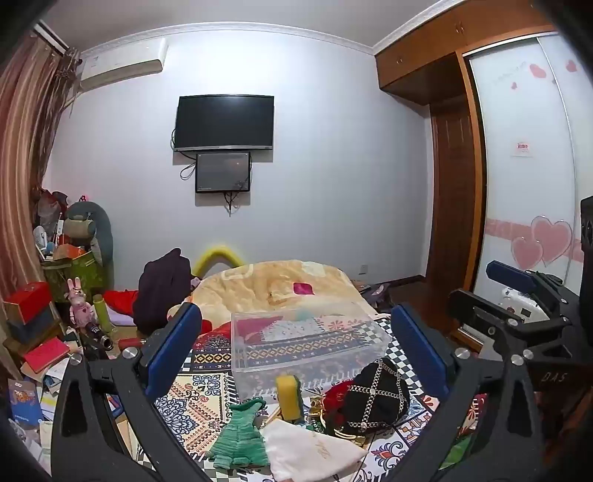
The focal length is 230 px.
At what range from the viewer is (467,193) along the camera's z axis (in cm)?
166.6

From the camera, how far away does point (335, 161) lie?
1814 millimetres

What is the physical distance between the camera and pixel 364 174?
191.8 centimetres

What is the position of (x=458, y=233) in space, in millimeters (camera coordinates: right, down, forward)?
(1572, -55, 1818)

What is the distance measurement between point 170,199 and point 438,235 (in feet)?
8.333

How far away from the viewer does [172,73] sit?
126.2 cm

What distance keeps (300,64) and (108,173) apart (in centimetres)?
182.6

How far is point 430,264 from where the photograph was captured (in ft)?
7.340

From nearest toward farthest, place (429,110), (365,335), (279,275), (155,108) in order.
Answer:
(365,335) → (279,275) → (155,108) → (429,110)

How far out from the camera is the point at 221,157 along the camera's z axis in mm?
1477

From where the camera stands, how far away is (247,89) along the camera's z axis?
148.5cm

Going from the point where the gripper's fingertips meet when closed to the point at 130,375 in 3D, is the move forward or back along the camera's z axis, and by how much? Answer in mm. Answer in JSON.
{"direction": "back", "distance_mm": 77}

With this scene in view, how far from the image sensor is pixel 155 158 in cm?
138.6

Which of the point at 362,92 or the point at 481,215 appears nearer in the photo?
the point at 481,215

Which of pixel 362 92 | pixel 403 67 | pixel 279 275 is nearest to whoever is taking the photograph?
pixel 279 275

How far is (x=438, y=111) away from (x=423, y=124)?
26.0 centimetres

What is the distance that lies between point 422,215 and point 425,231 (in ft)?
0.640

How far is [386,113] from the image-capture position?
74.10 inches

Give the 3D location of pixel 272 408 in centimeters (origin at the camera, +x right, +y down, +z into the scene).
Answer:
(-3.7, 25.6, 27.4)

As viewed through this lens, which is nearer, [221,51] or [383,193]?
[221,51]

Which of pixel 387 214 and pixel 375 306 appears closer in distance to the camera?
pixel 375 306

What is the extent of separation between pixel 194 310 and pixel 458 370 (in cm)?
12.3

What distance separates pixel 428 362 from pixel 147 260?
1876 millimetres

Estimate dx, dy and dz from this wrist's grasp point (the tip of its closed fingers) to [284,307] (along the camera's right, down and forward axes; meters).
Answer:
(-0.043, 0.209, 0.662)

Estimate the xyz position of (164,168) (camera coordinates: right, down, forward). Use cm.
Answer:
(-97.8, -52.2, 142.5)

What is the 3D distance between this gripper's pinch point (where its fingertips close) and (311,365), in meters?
0.224

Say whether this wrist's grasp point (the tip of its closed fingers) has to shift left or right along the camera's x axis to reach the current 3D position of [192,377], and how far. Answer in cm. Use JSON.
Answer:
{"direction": "left", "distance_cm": 18.5}
